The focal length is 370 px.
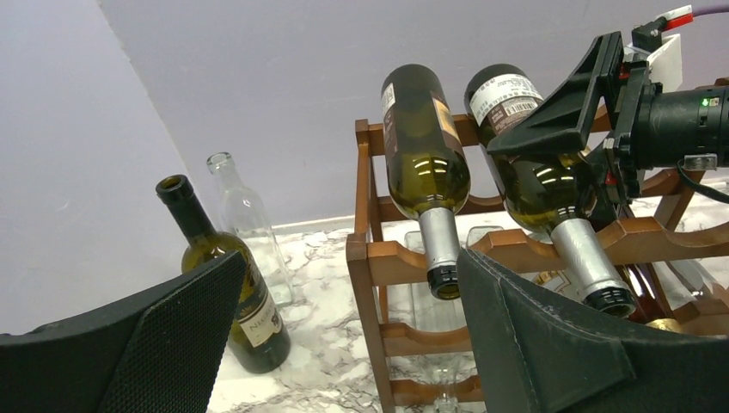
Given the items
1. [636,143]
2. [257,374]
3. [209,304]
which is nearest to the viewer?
[209,304]

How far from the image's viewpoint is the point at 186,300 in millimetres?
102

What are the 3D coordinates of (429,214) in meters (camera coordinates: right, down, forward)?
(0.049, 0.003, 0.296)

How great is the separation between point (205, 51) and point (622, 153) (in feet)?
1.784

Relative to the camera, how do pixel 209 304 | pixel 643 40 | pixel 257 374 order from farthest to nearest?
pixel 257 374 > pixel 643 40 > pixel 209 304

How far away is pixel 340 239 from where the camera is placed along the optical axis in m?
0.687

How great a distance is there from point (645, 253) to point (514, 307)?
24.9 centimetres

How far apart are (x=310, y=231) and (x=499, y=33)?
1.512ft

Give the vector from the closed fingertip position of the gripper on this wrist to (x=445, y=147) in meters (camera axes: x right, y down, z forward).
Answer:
(0.075, -0.074, 0.177)

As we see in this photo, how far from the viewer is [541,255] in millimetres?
276

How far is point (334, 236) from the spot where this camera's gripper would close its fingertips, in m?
0.552

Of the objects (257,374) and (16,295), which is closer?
(16,295)

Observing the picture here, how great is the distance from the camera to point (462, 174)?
1.054 feet

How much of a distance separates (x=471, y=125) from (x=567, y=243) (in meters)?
0.205

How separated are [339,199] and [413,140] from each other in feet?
1.311

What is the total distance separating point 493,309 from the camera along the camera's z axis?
11.0cm

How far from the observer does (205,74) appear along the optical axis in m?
0.568

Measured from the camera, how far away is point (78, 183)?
1.416ft

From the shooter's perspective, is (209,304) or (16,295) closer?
(209,304)

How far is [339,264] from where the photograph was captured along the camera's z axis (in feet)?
2.090

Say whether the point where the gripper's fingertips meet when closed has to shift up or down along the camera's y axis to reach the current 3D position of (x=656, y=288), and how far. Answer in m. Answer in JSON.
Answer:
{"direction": "down", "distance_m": 0.053}

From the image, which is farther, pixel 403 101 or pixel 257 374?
pixel 257 374

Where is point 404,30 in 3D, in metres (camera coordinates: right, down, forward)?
(0.052, -0.258, 0.530)

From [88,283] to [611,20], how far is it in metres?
0.764

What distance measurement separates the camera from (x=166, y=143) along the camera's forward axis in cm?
62.0

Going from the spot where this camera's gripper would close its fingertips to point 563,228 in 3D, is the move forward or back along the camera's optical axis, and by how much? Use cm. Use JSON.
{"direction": "forward", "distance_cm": 12.4}

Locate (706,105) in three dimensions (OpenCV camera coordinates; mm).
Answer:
(225, -70, 245)
